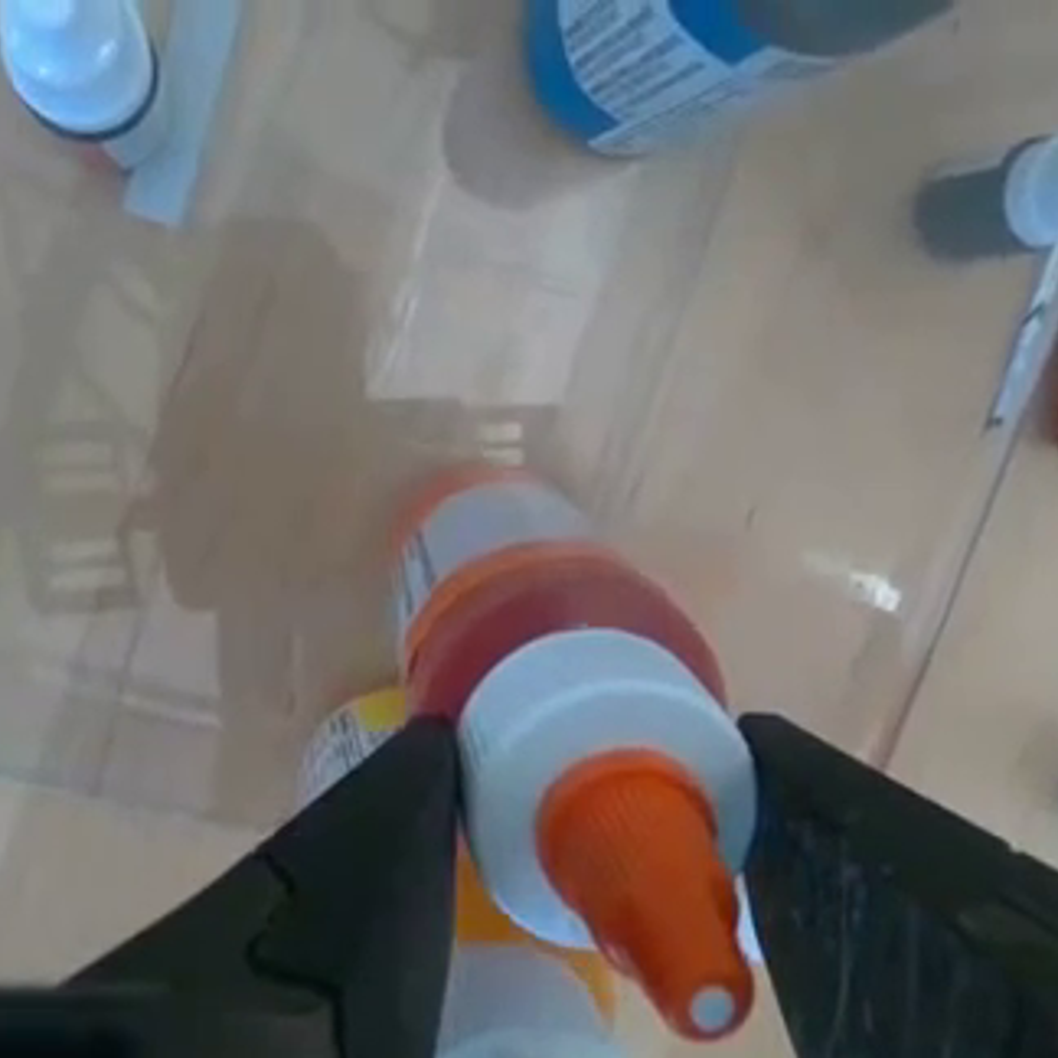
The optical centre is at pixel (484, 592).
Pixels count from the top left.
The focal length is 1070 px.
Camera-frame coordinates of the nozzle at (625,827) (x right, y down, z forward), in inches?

(0.4, 0.8, 3.3)

